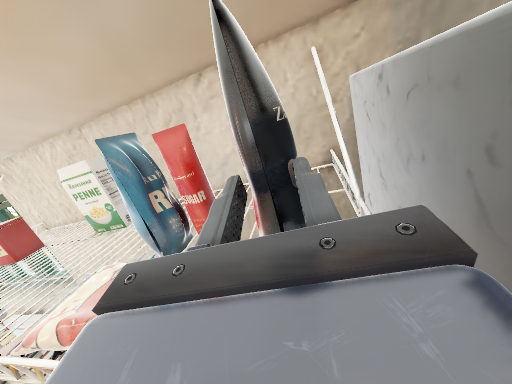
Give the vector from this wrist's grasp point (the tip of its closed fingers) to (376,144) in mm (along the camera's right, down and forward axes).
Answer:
(165, -58, 137)

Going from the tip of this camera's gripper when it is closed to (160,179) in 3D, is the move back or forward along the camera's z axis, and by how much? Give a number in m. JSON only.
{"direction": "forward", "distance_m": 0.151}

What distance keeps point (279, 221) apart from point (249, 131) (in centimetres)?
13.6

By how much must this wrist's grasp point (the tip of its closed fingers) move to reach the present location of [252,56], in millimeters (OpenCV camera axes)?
(-12, -77, -25)

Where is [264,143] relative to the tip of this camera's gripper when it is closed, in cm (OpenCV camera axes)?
(-0.4, -2.3, -1.7)

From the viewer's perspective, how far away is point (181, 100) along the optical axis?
514mm

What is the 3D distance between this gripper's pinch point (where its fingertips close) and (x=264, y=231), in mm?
45

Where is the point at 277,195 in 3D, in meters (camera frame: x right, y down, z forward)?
(0.016, 0.003, 0.150)

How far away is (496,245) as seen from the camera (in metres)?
0.117

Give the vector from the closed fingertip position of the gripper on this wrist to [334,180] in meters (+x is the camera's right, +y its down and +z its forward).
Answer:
(0.194, -0.019, 0.366)

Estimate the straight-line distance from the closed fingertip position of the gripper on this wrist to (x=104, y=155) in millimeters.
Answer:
238

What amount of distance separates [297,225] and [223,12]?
14.7cm

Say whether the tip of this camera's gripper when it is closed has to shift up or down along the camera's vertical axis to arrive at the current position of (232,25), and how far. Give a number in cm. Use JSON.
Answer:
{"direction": "up", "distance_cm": 8.7}

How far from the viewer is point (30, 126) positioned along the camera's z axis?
0.569 meters

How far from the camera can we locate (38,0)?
28.7cm

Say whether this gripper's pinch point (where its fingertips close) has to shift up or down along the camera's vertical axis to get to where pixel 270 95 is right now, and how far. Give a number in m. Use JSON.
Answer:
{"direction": "up", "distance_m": 0.056}

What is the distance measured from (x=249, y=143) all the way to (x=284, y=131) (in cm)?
2.9

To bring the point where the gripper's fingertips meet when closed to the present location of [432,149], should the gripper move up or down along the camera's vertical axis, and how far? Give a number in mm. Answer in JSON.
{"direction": "up", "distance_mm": 23}

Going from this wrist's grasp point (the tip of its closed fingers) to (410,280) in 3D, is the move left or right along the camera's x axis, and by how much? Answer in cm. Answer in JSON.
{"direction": "right", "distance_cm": 2.4}

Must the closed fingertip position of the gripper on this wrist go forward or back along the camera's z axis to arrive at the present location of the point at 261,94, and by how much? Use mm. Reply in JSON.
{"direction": "back", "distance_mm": 22}
